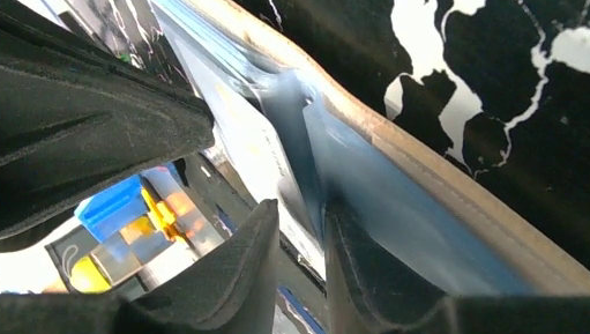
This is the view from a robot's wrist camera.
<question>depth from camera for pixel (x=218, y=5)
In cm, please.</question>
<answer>11.5</answer>
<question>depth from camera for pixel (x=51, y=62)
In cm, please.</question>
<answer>13.8</answer>
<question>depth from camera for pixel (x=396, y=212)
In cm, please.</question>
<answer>11.1</answer>
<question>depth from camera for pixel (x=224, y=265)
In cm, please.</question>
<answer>9.3</answer>
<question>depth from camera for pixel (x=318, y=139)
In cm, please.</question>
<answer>12.0</answer>
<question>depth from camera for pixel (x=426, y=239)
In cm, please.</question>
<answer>10.8</answer>
